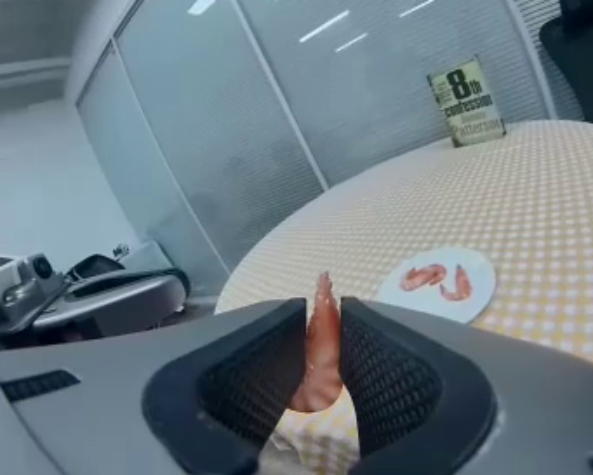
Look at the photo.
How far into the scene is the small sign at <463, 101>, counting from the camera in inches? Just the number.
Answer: 23.4
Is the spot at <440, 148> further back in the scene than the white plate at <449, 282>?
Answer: Yes
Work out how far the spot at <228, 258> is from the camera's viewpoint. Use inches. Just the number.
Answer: 76.5
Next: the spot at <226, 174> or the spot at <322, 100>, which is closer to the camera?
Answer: spot at <322, 100>
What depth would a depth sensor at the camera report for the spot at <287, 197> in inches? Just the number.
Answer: 56.2
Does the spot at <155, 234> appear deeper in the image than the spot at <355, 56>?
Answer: Yes
